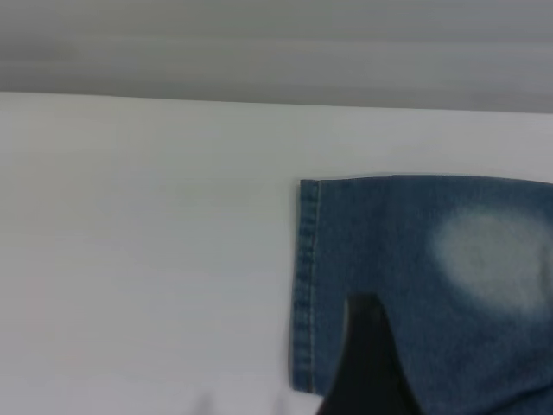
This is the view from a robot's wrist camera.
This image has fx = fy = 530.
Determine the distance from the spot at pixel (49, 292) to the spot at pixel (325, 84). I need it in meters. 0.347
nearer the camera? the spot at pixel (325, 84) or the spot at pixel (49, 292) spot at pixel (49, 292)
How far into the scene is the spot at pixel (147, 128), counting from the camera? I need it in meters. 0.500
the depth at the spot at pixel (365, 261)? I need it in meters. 0.457
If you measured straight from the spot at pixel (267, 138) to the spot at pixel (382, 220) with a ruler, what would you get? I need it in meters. 0.135
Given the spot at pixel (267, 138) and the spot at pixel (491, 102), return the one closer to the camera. spot at pixel (267, 138)
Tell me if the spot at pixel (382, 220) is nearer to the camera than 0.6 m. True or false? true
